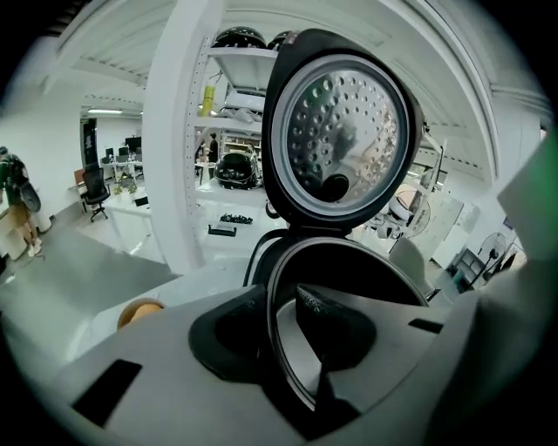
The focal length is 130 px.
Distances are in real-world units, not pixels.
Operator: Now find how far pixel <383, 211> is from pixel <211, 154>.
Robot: About 4688 millimeters.
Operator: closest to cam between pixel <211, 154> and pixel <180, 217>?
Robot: Pixel <180, 217>.
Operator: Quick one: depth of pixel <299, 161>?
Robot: About 151 millimeters.
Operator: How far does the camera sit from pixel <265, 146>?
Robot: About 134 millimeters.
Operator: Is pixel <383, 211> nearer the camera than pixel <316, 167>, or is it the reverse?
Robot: Pixel <316, 167>.
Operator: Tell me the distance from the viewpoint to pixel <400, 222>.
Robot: About 1006 millimeters.
